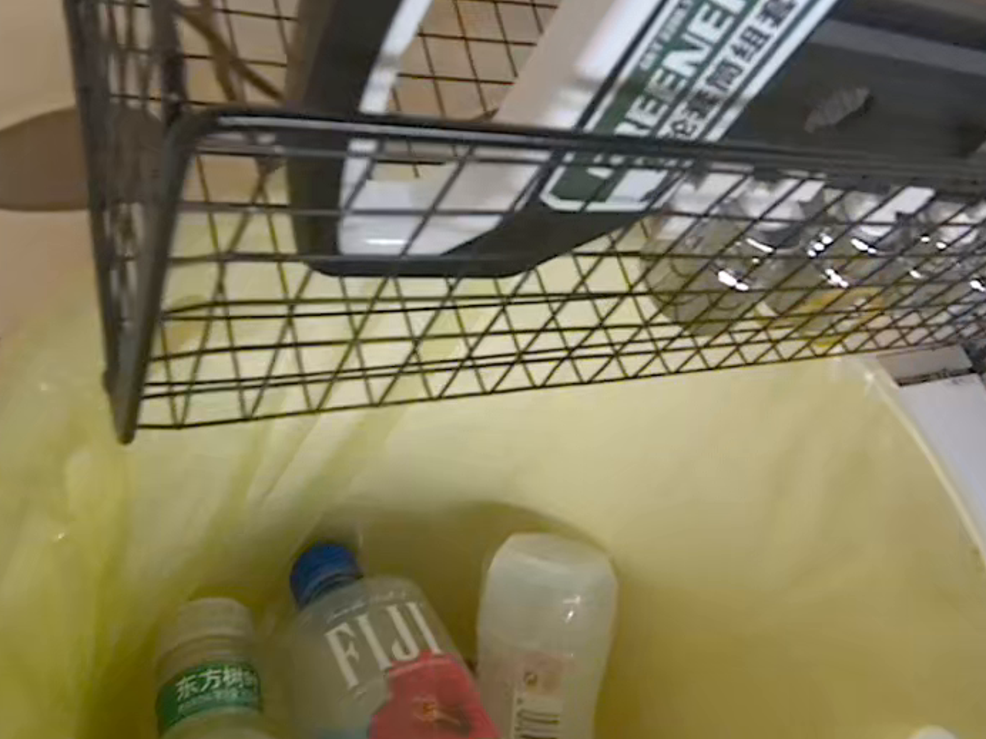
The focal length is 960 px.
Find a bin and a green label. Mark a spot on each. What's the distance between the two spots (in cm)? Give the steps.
Bin: at (810, 628), depth ~ 31.6 cm
Green label: at (221, 687), depth ~ 28.0 cm
Gap in the image plane ~ 18.2 cm
Depth gap = 31.6 - 28.0 = 3.6 cm
Straight-line distance = sqrt(gap in the image plane**2 + depth gap**2) = sqrt(18.2**2 + 3.6**2) = 18.6 cm
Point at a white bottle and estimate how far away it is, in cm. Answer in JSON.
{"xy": [553, 580], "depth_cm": 35.6}
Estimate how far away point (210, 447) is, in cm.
28.3
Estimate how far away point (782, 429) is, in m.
0.313
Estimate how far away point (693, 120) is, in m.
0.181
